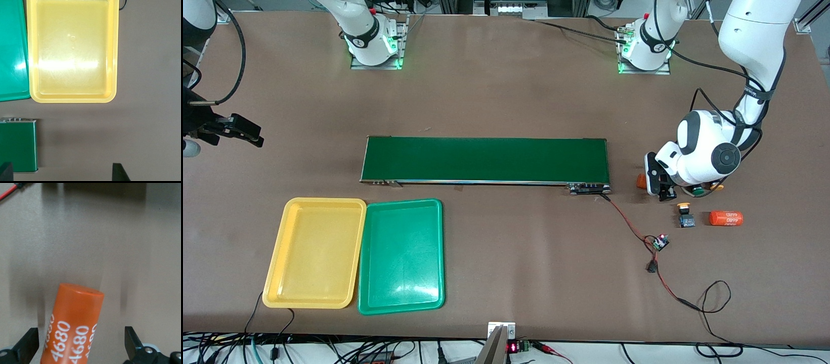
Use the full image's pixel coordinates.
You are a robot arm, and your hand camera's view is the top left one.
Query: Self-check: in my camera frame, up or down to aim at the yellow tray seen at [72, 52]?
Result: Go up.
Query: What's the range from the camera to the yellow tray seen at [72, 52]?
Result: Looks like 52 cm.
